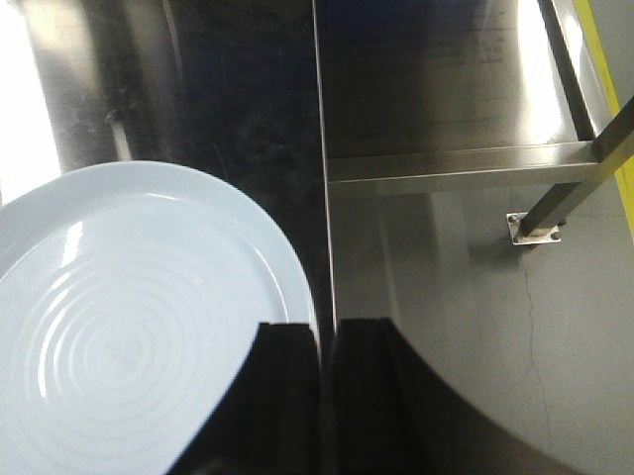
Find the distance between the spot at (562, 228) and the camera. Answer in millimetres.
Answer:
1128 mm
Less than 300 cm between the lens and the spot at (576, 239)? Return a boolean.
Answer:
true
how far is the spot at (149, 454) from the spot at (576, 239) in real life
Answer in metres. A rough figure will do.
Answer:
1.12 m
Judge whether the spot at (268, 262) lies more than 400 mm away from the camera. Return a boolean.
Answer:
false
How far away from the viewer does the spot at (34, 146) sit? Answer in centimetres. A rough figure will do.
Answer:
29 cm
